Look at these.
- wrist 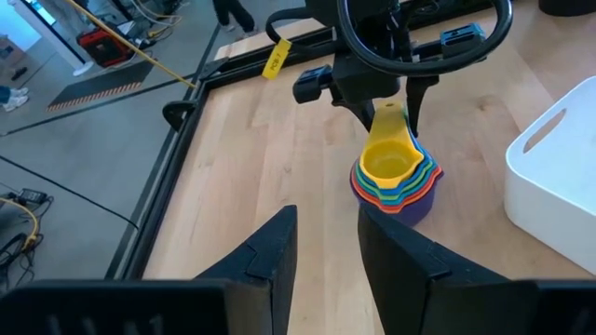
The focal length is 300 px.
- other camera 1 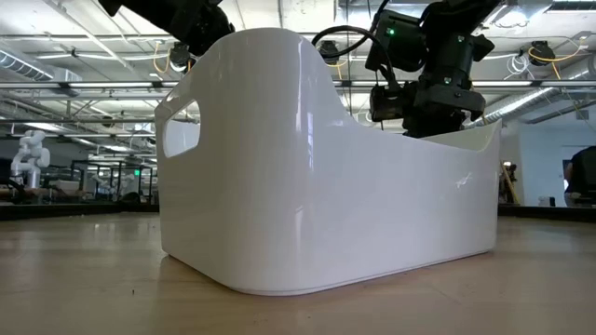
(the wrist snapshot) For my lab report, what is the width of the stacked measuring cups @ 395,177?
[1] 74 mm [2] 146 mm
[1]
